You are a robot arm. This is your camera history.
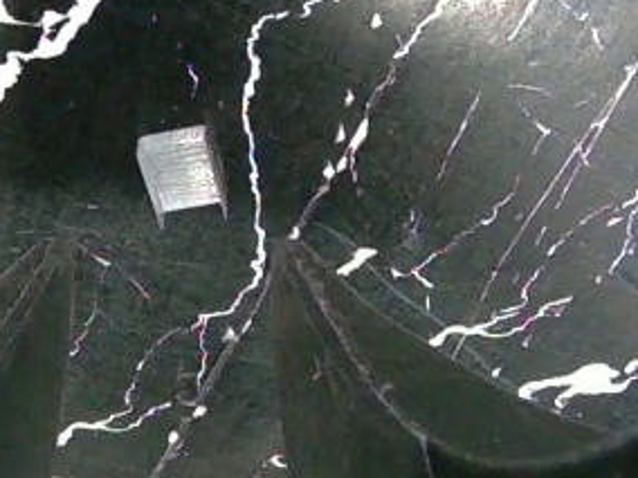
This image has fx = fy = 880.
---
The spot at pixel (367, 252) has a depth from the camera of 0.178 metres.
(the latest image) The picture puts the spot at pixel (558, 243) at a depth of 0.181 metres.
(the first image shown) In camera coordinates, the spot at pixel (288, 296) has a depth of 0.132 metres.
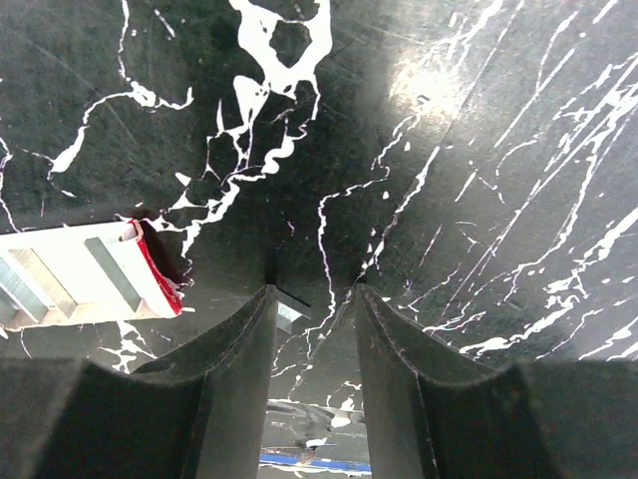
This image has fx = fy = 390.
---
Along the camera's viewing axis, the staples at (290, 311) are 0.159 metres out.
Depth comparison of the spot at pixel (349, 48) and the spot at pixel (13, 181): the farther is the spot at pixel (13, 181).
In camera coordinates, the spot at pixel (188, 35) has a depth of 0.091 metres.
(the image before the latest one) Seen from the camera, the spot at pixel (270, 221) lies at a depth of 0.171 metres.
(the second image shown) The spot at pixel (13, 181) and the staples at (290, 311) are 0.102 metres apart.
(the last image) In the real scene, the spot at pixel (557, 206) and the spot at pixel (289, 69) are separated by 0.095 metres, point to point.
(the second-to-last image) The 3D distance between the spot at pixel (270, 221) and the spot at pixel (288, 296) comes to 0.042 metres.
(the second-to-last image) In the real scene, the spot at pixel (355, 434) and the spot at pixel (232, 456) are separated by 0.136 metres, point to point.
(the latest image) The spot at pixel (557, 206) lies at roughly 0.126 metres from the camera.
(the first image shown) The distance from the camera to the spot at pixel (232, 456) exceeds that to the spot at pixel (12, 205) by 0.051 metres.
